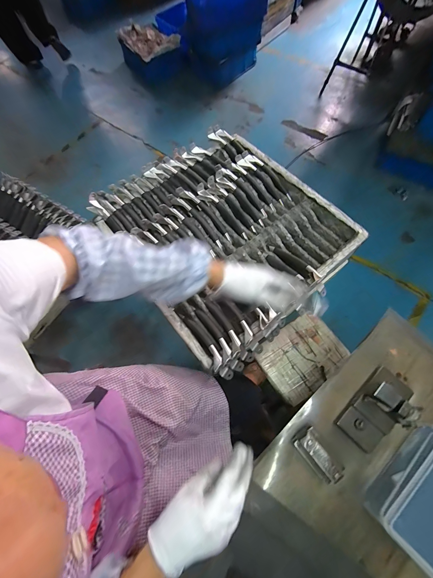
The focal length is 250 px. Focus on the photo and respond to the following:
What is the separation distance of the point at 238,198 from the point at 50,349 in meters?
1.162

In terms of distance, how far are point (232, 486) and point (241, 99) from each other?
2591 mm

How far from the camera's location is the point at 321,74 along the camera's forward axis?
2.116m

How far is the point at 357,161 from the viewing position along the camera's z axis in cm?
175.5

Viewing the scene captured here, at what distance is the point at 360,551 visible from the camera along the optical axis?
0.373 metres

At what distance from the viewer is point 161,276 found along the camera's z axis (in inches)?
15.59

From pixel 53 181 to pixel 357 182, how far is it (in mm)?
2115

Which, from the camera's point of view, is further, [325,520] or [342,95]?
[342,95]

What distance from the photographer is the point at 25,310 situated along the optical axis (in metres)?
0.262

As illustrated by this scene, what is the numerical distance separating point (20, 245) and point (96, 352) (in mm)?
1159

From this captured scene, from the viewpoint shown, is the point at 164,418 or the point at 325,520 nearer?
the point at 325,520

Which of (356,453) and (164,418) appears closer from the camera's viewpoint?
(356,453)

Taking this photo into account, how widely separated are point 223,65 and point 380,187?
168.4 cm

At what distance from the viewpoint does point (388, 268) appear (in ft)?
4.731

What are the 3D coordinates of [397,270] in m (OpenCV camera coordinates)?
(1.035, -0.107, 1.435)

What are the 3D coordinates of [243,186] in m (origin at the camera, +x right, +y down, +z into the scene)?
(0.081, -0.312, 0.762)

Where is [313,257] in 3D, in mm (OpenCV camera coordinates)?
(262, -85, 680)

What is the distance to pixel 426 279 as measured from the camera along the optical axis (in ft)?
4.652

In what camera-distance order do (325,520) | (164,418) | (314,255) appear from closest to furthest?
(325,520) → (164,418) → (314,255)

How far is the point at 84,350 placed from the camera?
1.291 m

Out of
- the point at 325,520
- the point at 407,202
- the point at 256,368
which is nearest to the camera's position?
the point at 325,520

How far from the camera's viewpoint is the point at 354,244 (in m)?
0.652

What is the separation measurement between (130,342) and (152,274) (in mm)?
1058
